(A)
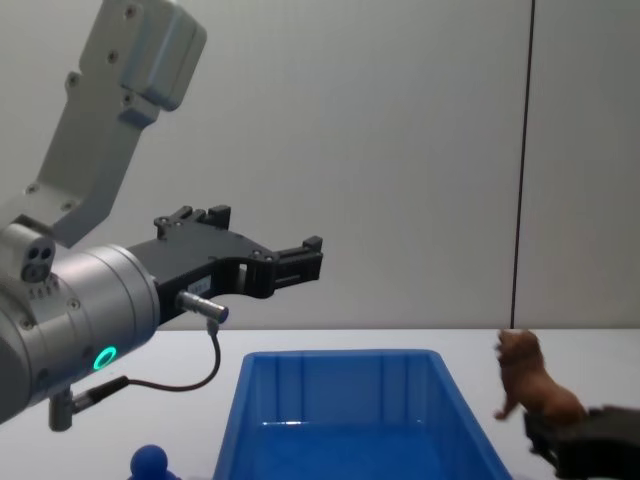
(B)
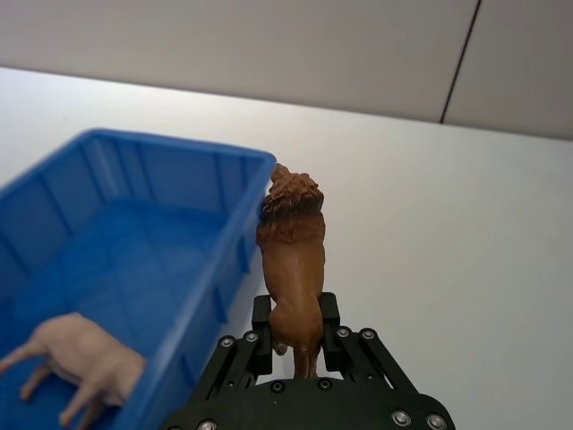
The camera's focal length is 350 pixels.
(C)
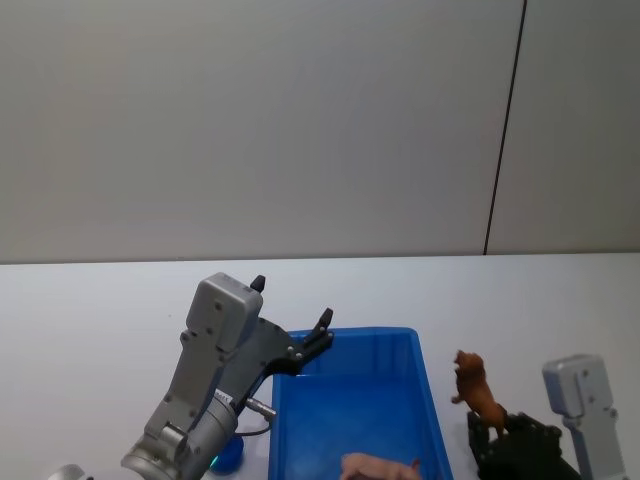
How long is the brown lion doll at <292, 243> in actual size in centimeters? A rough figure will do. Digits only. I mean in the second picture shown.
8
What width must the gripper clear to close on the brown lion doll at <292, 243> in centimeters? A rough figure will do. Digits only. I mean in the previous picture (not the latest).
3
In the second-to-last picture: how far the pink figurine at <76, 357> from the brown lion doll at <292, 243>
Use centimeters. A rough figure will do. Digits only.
14
